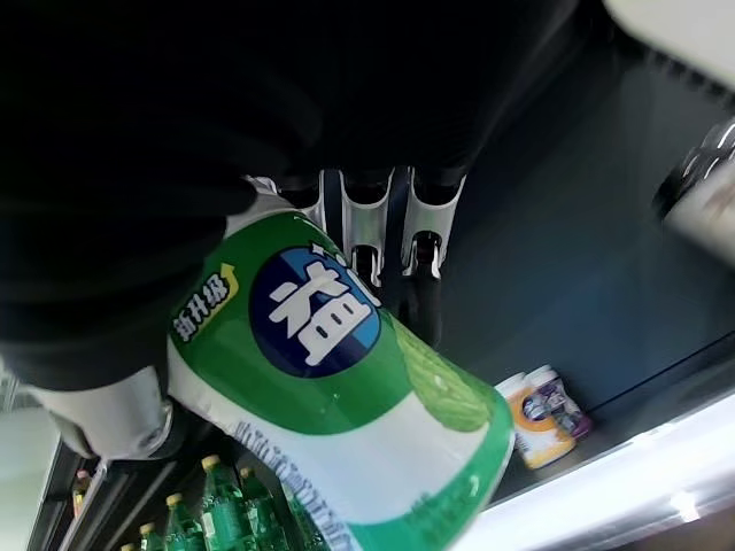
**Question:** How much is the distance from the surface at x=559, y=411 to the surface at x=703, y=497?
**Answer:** 7.0 inches

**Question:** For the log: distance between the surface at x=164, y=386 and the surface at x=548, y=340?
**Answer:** 18.4 inches

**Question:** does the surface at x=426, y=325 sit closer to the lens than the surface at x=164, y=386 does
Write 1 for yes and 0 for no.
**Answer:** 0

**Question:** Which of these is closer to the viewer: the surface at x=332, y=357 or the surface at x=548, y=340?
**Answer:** The surface at x=332, y=357

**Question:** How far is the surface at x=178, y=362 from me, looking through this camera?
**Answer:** 3.2 inches

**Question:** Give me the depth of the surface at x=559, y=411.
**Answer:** 13.6 inches

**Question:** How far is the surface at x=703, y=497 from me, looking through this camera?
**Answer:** 6.7 inches

